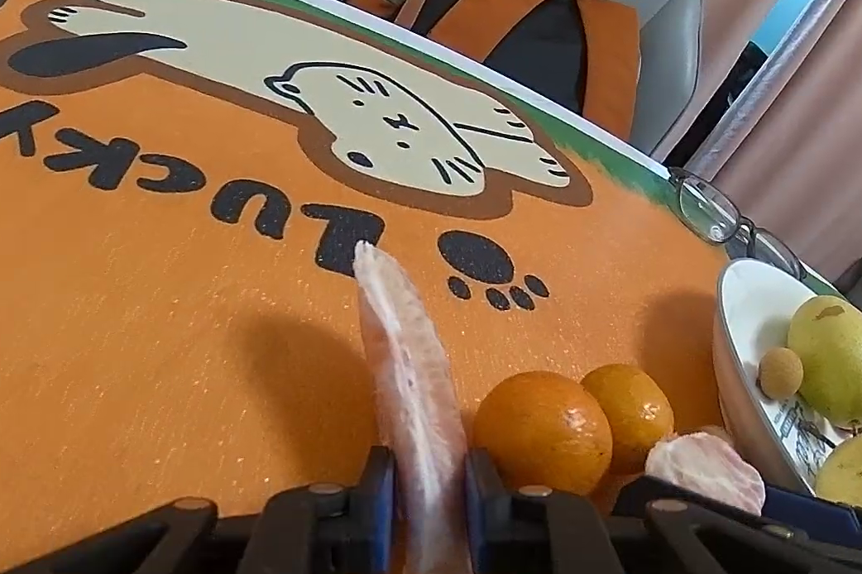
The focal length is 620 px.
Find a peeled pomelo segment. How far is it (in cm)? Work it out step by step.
Pixel: (418, 411)
Edges: (379, 427), (460, 413)
Span in the image = sqrt((460 - 379)^2 + (427 - 413)^2) = 82 px
Real span ≈ 1.9 cm
Distance = focal length * real span / span in the image = 620 * 1.9 / 82 = 14.4 cm
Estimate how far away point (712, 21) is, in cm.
131.2
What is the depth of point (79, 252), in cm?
17.4
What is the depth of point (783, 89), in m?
1.374
